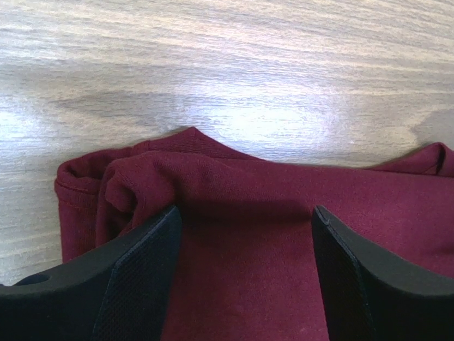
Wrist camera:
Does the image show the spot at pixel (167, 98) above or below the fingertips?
Above

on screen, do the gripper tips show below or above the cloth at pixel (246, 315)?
Above

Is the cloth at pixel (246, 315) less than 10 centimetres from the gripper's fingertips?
Yes

